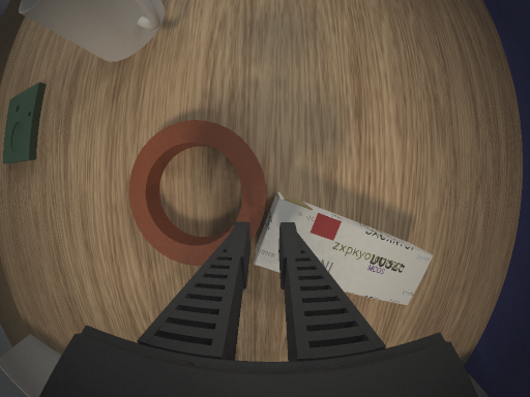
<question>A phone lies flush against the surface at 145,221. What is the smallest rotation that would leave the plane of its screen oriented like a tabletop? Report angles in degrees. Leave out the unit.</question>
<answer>0</answer>
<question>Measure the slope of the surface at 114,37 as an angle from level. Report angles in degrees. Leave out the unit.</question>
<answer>88</answer>
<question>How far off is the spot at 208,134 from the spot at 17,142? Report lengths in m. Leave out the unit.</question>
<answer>0.31</answer>
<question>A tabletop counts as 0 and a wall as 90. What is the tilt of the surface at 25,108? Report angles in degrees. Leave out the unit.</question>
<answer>1</answer>
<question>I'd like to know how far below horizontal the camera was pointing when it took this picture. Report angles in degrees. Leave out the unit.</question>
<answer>83</answer>
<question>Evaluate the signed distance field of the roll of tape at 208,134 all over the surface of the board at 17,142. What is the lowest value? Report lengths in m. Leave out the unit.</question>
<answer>0.20</answer>
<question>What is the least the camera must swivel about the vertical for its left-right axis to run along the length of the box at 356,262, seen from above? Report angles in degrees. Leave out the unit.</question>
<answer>20</answer>
